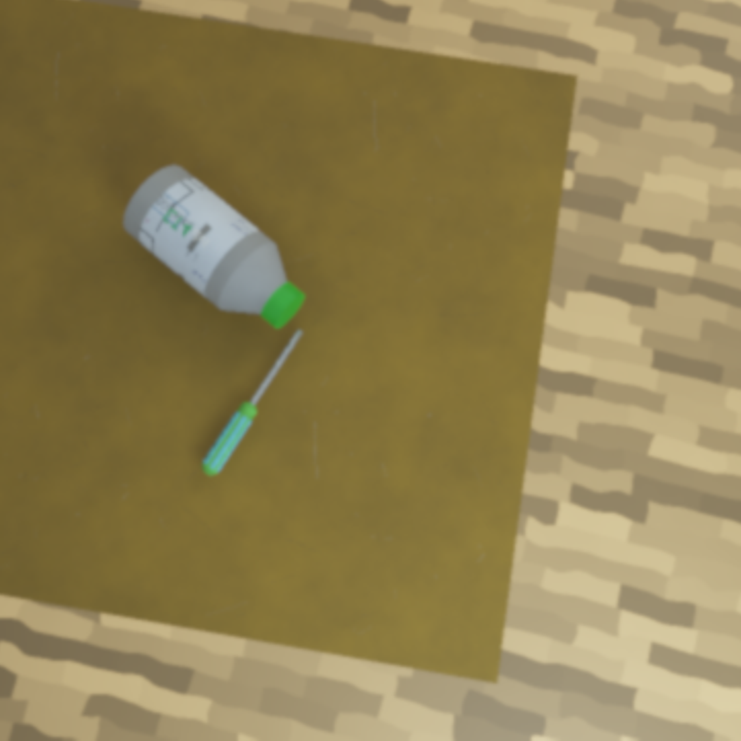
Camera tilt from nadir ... 10 deg
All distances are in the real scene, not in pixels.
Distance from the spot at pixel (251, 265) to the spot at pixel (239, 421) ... 4 inches
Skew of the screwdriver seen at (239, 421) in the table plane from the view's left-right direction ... 58 deg
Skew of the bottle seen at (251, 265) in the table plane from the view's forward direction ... 45 deg
